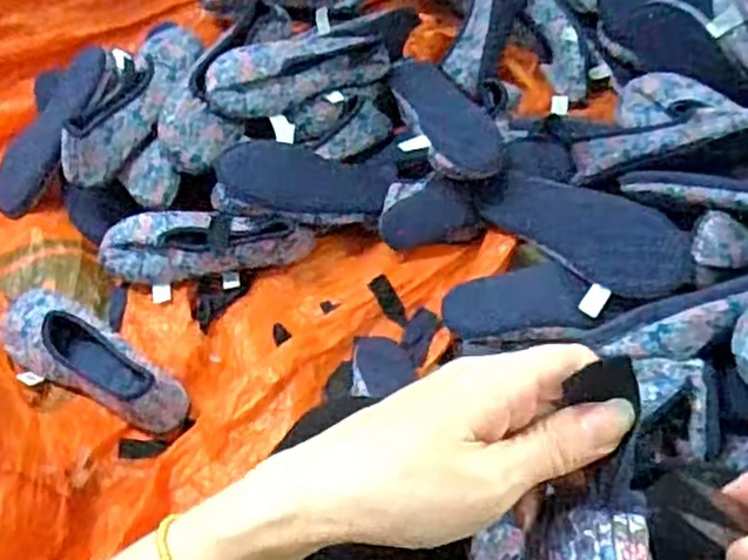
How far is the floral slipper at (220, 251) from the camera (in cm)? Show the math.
Edges: (98, 251), (310, 251)
Real size parallel to the image plane ≈ 26.4 cm
Size in the image = 310 - 98 = 212 px
Focal length ≈ 770 px
Distance from the camera = focal length × real size / size in the image = 770 × 26.4 / 212 = 95.9 cm
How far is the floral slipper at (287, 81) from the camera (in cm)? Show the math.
Edges: (204, 89), (391, 60)
Real size parallel to the image plane ≈ 24.0 cm
Size in the image = √((391 - 204)² + (89 - 60)²) = 189 px
Distance from the camera = focal length × real size / size in the image = 770 × 24.0 / 189 = 97.8 cm
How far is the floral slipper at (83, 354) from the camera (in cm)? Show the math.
Edges: (2, 313), (189, 410)
Real size parallel to the image plane ≈ 23.9 cm
Size in the image = √((189 - 2)² + (410 - 313)²) = 211 px
Distance from the camera = focal length × real size / size in the image = 770 × 23.9 / 211 = 87.2 cm
